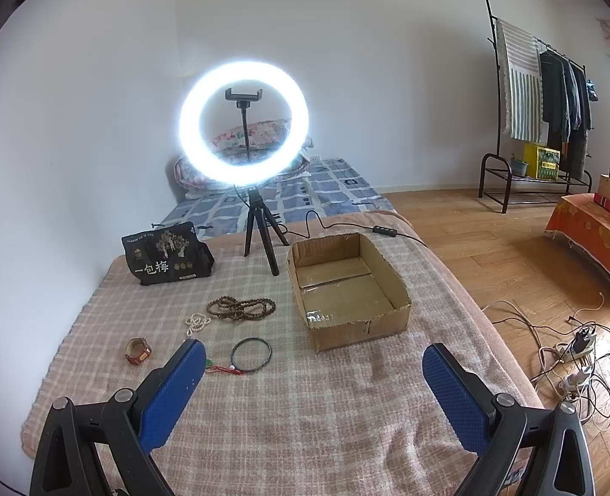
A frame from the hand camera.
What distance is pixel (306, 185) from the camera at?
124.3 centimeters.

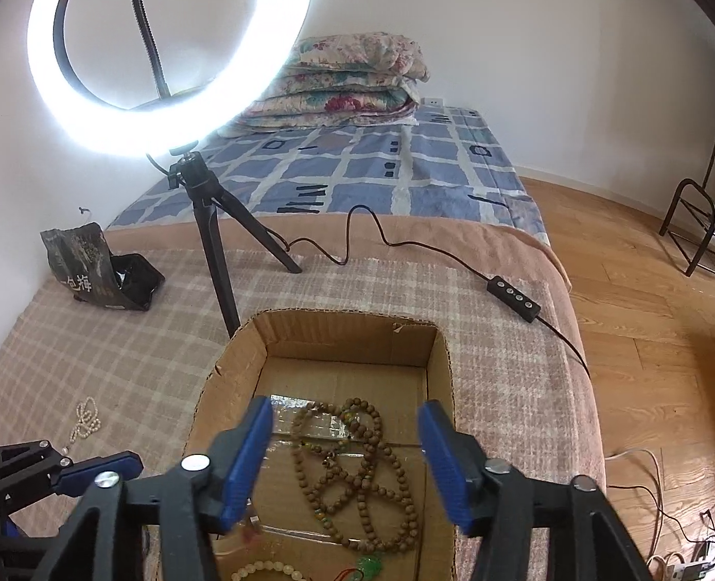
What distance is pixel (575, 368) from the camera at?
27.4 centimeters.

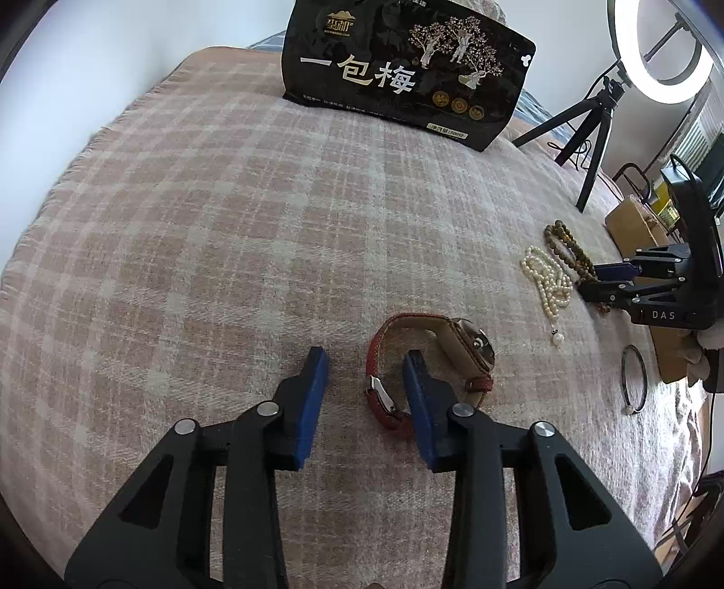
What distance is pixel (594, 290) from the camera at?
17.9 centimeters.

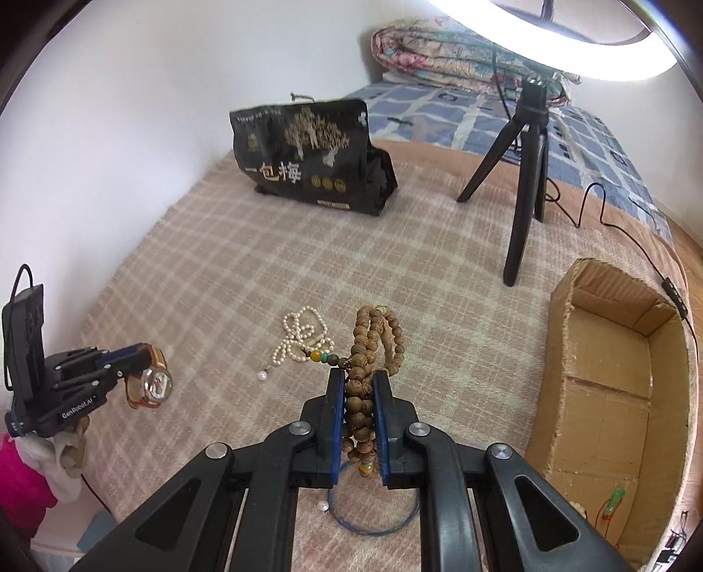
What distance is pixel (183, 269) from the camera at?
32.8 centimeters.

